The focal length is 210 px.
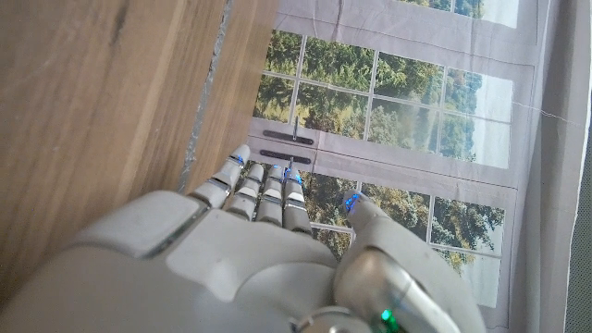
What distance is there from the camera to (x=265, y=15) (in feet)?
1.429

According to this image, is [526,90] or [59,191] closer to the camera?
[59,191]

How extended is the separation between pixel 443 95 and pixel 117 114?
66.8 cm

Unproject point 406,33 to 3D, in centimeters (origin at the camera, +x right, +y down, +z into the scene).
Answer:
(28.8, -34.9, 55.7)

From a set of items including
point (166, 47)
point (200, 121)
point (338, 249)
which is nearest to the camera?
point (166, 47)

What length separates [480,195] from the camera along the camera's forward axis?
53.4 cm

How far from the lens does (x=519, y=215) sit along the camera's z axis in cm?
53.5

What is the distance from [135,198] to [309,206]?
0.372 metres

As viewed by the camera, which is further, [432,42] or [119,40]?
[432,42]

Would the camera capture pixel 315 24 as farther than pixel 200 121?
Yes

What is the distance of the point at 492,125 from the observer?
55.1 cm

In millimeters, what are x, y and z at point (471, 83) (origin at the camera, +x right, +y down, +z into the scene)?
(462, -224, 557)

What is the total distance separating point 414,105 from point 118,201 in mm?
610

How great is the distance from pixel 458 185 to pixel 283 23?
59.3 cm

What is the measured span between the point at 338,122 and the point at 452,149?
0.308 metres

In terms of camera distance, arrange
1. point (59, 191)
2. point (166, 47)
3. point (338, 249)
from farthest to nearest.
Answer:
point (338, 249) → point (166, 47) → point (59, 191)

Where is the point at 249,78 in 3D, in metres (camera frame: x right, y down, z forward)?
(-0.099, -0.175, 0.408)

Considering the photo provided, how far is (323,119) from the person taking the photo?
0.518 m

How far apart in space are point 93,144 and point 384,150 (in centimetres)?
52.7

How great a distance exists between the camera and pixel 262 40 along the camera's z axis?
17.37 inches

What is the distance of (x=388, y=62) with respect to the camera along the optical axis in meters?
0.546

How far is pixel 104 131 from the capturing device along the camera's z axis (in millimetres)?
120

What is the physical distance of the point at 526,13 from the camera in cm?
58.5
